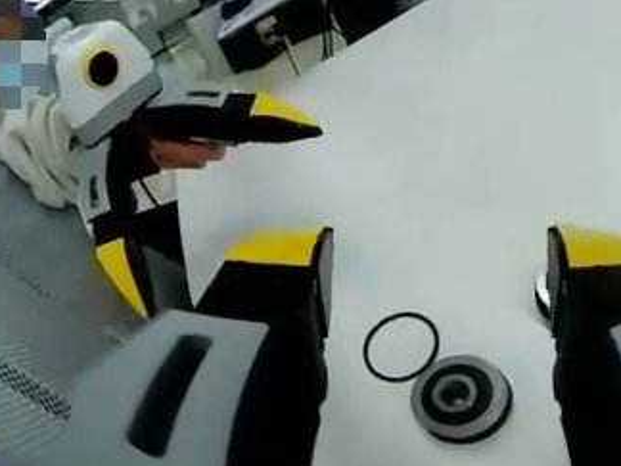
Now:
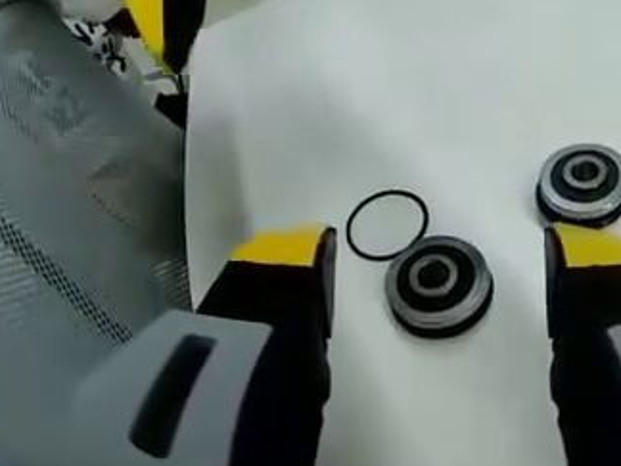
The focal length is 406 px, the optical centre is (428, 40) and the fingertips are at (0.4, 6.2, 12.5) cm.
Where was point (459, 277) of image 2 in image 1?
[478, 392]
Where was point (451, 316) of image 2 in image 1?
[476, 425]
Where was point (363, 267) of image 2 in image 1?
[386, 389]
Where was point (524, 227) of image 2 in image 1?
[528, 327]
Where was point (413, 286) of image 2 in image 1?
[437, 405]
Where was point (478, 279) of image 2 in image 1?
[496, 391]
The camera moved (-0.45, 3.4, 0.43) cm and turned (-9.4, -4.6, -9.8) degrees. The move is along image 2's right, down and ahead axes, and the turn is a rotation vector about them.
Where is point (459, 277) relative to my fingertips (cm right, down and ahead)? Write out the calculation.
In image 1: (478, 392)
Lens distortion: too large to triangulate
Estimated depth ≈ 13.4 cm
Right of the camera ≈ 1.1 cm
Down from the camera ≈ 8.9 cm
Offset = (right, down, depth) - fingertips = (1.1, 8.9, 13.4) - (0.4, 6.2, 12.5) = (0.7, 2.7, 0.9) cm
Between the fingers? no
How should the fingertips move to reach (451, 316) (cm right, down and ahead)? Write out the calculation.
In image 1: (476, 425)
Lens distortion: too large to triangulate
Estimated depth ≈ 12.1 cm
Right of the camera ≈ 0.8 cm
Down from the camera ≈ 9.9 cm
Offset = (right, down, depth) - fingertips = (0.8, 9.9, 12.1) - (0.4, 6.2, 12.5) = (0.4, 3.7, -0.4) cm
Between the fingers? no
